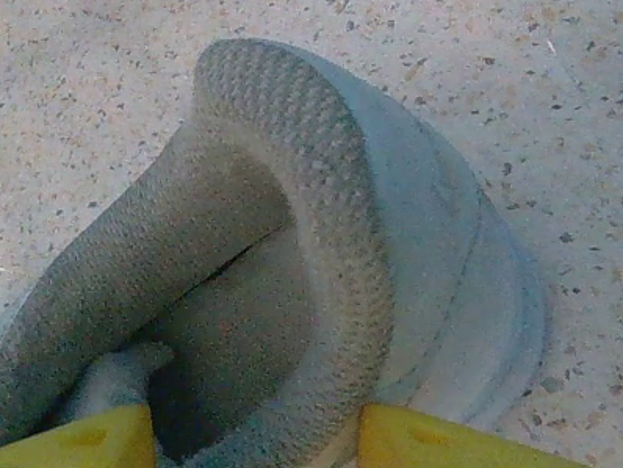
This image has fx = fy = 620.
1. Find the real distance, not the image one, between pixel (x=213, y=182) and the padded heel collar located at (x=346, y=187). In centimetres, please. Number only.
3.1
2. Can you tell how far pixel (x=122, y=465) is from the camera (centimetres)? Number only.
7.4
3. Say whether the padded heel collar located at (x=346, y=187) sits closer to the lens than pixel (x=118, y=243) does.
Yes.
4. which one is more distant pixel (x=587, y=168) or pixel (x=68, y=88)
pixel (x=68, y=88)
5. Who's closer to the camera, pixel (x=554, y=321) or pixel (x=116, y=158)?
pixel (x=554, y=321)
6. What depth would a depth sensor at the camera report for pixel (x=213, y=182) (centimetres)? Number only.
10.3
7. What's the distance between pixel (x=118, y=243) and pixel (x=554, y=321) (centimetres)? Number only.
11.7
